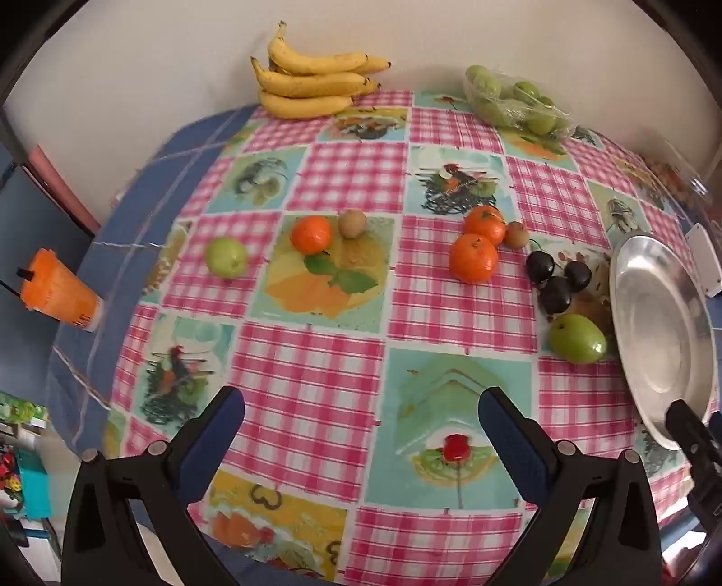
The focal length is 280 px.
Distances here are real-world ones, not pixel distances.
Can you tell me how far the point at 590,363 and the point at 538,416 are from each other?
6.0 centimetres

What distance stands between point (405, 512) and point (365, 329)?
142 millimetres

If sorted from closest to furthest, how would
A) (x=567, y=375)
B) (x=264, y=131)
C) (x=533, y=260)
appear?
(x=567, y=375), (x=533, y=260), (x=264, y=131)

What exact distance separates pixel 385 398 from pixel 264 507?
129mm

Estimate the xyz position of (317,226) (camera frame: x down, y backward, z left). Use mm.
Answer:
(-71, -225, 36)

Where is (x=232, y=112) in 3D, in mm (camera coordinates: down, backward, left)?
(-427, -440, 276)

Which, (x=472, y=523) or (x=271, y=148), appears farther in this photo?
(x=271, y=148)

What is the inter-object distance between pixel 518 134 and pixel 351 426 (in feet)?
1.422

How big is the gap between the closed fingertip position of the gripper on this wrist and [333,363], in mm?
77

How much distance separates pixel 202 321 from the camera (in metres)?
0.235

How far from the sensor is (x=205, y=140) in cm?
40.1

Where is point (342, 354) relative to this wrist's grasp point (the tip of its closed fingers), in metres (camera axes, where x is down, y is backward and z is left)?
(-0.001, -0.077, 0.013)

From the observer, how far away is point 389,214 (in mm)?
256

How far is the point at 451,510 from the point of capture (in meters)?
0.148

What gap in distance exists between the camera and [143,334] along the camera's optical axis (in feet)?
0.788

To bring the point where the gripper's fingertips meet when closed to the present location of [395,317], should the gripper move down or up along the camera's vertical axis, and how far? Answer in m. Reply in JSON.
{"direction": "up", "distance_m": 0.029}

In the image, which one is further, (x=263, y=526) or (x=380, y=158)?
(x=380, y=158)

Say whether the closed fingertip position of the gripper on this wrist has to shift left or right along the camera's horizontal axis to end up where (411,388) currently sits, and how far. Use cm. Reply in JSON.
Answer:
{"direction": "right", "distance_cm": 3.7}

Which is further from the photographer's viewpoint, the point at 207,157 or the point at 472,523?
the point at 207,157

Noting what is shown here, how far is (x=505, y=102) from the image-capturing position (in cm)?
25.5

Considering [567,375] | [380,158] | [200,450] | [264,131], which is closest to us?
[200,450]

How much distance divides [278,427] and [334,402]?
48 mm

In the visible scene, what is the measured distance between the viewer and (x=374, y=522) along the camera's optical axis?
0.152 m

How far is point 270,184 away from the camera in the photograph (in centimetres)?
30.0

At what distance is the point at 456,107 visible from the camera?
34.0 centimetres

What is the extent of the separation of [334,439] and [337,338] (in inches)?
3.03

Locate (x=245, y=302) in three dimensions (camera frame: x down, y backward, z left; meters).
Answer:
(-0.007, -0.237, 0.104)
